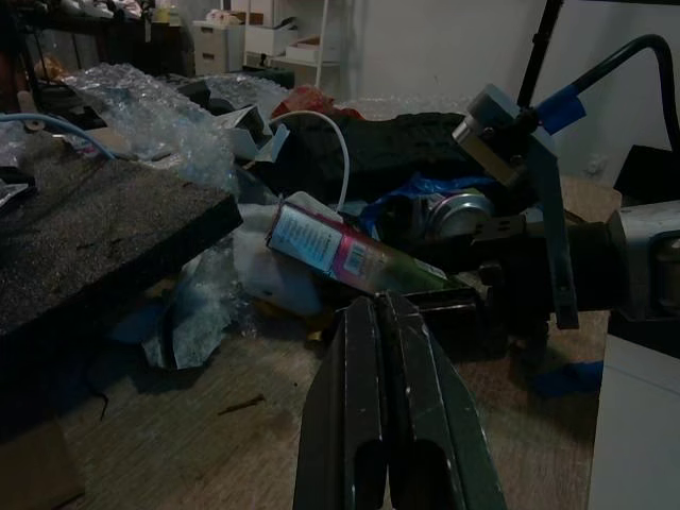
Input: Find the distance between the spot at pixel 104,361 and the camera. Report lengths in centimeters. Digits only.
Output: 22.3
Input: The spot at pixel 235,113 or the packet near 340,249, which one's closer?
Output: packet near 340,249
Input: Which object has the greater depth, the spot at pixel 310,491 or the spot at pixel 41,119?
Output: spot at pixel 41,119
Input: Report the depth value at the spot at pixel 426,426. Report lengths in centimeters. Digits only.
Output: 6.6
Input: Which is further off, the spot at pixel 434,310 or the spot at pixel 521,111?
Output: spot at pixel 434,310
